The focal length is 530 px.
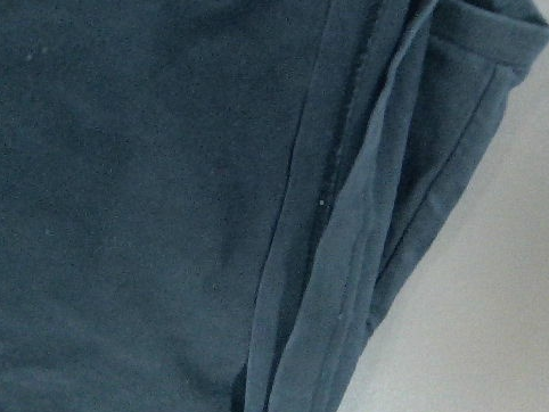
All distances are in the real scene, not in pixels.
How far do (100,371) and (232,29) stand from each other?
0.429 feet

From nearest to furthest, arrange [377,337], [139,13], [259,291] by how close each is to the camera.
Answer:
[139,13], [259,291], [377,337]

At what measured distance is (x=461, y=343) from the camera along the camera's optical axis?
225mm

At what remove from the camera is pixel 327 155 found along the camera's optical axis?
188 mm

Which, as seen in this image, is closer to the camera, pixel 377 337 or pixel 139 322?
pixel 139 322

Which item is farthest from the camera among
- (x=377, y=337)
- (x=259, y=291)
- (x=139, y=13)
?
(x=377, y=337)

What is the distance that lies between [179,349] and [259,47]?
11.2 centimetres

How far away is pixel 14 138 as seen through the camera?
0.569 feet

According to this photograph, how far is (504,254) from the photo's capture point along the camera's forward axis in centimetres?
22.0

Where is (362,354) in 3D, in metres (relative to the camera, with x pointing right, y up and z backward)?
(0.036, -0.061, -0.219)

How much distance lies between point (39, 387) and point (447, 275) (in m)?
0.162

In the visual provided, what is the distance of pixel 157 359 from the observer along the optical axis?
19.1 cm

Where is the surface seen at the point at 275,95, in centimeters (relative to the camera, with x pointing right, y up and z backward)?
(0.0, 3.9, -18.4)

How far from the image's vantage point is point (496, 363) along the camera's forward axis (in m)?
0.231

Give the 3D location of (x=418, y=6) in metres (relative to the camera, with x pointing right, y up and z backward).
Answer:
(0.050, 0.069, -0.182)

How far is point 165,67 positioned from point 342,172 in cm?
7.1

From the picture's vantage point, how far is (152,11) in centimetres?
17.2

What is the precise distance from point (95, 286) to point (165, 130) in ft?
0.197

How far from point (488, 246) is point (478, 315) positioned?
0.030 meters

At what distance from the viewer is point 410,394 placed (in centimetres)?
22.7

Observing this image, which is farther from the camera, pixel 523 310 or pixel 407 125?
pixel 523 310

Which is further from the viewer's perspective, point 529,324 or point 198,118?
point 529,324

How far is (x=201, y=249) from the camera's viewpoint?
0.188 metres
